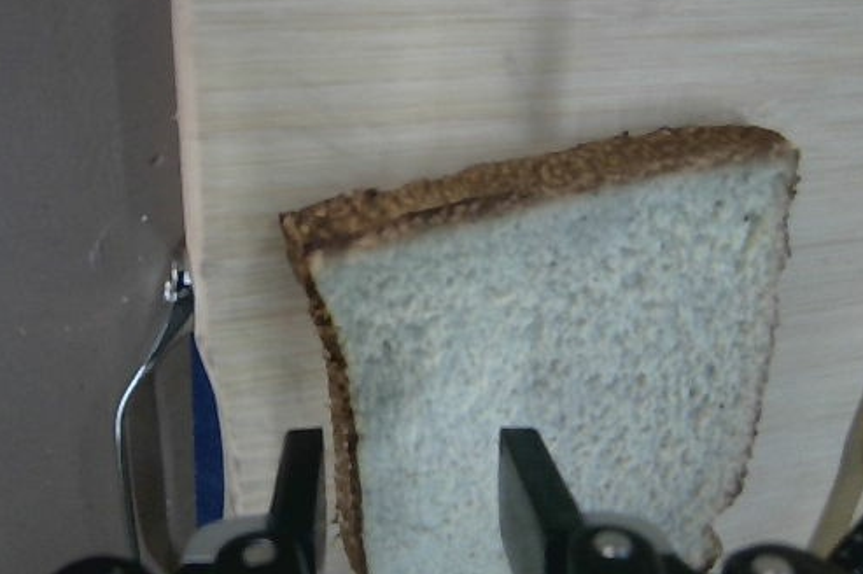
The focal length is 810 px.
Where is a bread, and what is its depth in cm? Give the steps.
Location: (580, 293)
Edge pixels: (332, 414), (772, 329)
Span in pixels = √((772 - 332)² + (414 - 329)²) = 448 px
True span ≈ 10.1 cm
Depth = focal length · true span / span in pixels = 810 · 10.1 / 448 = 18.3 cm
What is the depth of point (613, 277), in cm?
16.8
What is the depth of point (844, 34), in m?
0.177
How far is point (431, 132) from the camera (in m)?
0.160
